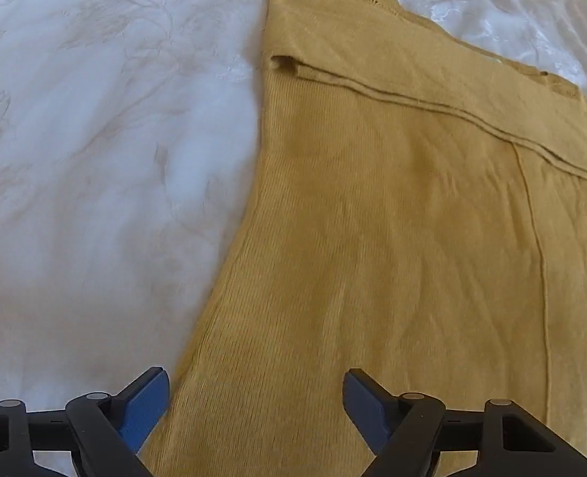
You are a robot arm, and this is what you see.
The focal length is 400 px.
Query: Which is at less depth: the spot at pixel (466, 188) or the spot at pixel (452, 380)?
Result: spot at pixel (452, 380)
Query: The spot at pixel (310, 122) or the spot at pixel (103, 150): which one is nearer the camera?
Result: spot at pixel (103, 150)
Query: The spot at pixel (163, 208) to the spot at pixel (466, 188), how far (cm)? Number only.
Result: 19.3
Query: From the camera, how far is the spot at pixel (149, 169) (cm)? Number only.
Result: 21.0
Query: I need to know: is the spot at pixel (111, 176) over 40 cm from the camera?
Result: No
